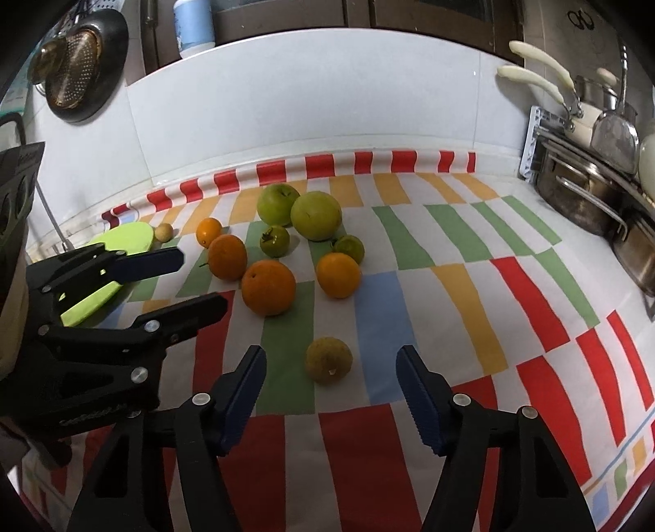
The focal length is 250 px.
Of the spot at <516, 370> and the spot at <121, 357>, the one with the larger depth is the spot at <516, 370>.
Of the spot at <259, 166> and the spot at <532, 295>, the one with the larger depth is the spot at <259, 166>.
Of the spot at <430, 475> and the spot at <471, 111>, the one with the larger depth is the spot at <471, 111>.
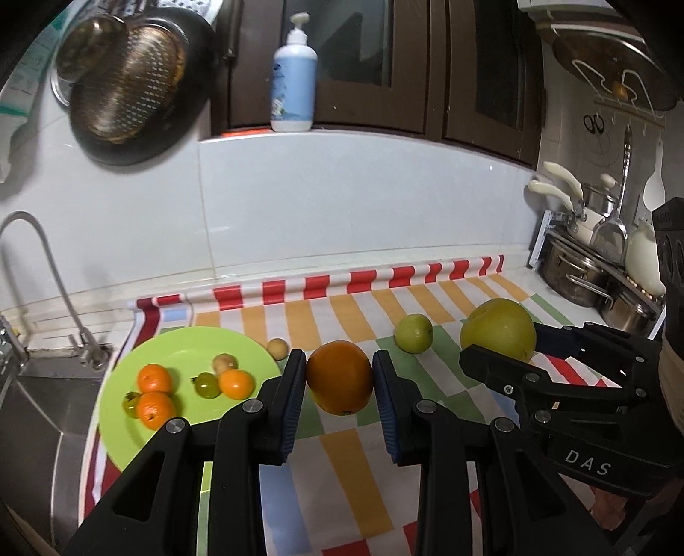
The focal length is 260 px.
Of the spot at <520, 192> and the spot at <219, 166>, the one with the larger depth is the spot at <520, 192>.
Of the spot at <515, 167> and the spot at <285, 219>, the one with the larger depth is the spot at <515, 167>.
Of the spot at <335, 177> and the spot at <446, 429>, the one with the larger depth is the spot at <335, 177>.
